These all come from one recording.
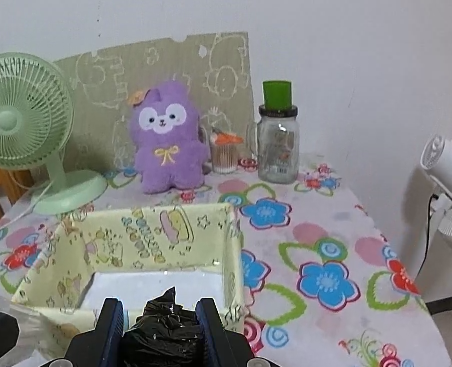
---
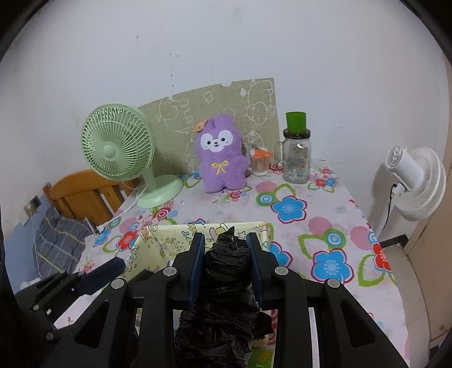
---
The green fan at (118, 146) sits 341 mm from the camera.
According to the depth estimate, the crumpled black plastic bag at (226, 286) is 92 mm from the camera.
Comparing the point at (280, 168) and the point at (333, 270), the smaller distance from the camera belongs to the point at (333, 270).
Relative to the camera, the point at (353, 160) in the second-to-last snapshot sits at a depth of 722 mm.
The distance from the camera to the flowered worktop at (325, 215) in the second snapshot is 332 mm.
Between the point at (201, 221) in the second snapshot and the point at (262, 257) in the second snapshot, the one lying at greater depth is the point at (201, 221) in the second snapshot.
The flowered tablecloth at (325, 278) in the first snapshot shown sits 356 mm from the camera.
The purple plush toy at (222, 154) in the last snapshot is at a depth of 448 mm.
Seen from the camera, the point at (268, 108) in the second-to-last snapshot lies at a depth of 534 mm.
